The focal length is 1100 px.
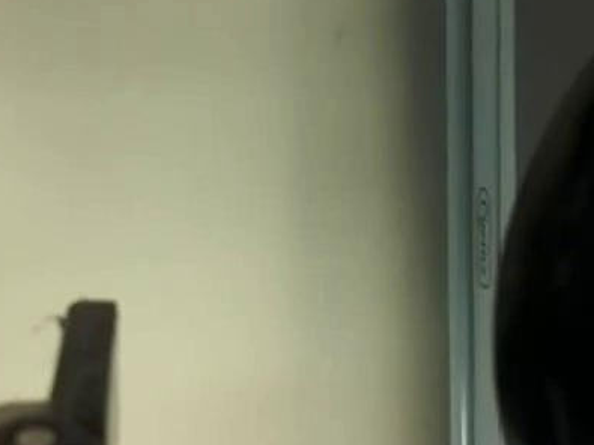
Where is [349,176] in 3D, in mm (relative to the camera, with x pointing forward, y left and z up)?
(331, -15, 14)

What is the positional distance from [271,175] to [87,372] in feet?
0.62

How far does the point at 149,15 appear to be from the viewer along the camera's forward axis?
0.971ft

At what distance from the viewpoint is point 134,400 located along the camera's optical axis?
304 mm

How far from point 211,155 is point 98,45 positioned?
45 millimetres

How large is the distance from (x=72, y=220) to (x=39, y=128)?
0.086ft

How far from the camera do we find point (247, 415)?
322mm

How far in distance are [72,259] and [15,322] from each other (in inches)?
0.89

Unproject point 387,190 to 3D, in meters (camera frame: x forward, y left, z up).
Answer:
(0.338, -0.026, 0.010)

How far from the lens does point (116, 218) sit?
29.7 centimetres

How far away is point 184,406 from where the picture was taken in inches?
12.27

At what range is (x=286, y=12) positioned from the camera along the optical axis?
1.037ft

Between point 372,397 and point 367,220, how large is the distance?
54mm

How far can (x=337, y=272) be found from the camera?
33.2 cm

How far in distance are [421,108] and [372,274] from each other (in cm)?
5.2

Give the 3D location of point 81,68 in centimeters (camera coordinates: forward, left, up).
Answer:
(28.8, 5.7, 4.1)

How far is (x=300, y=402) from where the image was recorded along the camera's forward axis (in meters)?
0.33

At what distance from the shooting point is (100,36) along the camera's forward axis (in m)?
0.29
